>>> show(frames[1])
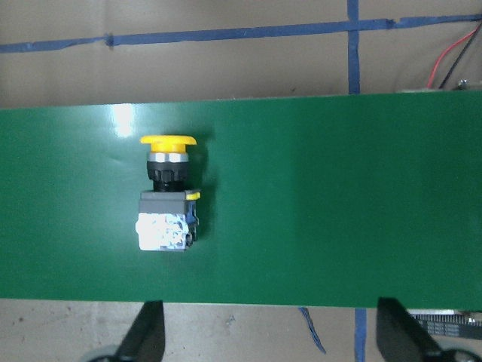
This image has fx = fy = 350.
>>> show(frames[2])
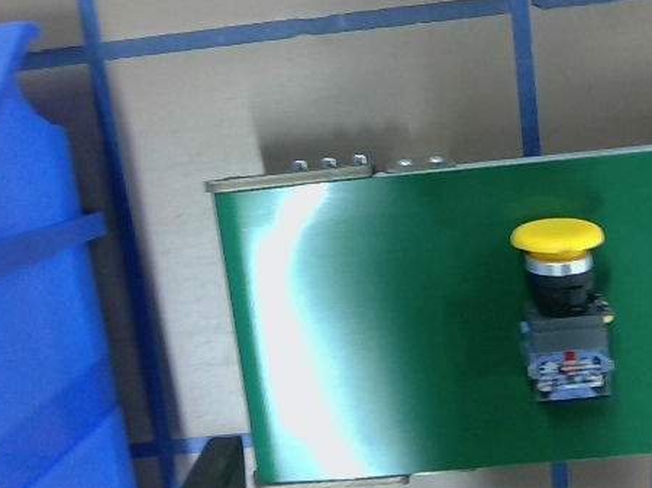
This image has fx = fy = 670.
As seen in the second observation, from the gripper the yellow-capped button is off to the right.
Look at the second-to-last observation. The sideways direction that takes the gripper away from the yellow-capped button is right.
